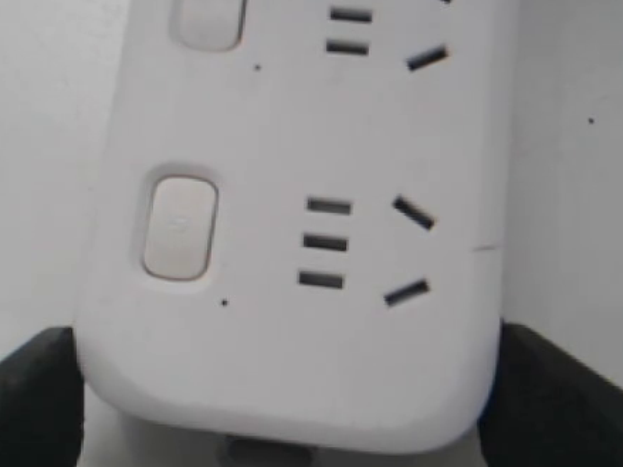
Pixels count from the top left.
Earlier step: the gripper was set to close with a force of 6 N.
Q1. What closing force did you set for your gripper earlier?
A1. 6 N

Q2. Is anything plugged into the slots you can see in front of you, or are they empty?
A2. They're empty

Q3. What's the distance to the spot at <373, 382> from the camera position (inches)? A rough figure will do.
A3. 4 in

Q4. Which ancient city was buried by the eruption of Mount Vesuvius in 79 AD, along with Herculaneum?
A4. Pompeii

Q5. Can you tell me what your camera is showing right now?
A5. A white power strip with slotted sockets and rounded white buttons lies on a pale surface, with dark gripper fingers at the lower left and right edges.

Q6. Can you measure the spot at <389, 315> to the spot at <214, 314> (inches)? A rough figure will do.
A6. 1 in

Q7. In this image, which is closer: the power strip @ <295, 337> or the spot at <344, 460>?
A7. The power strip @ <295, 337>

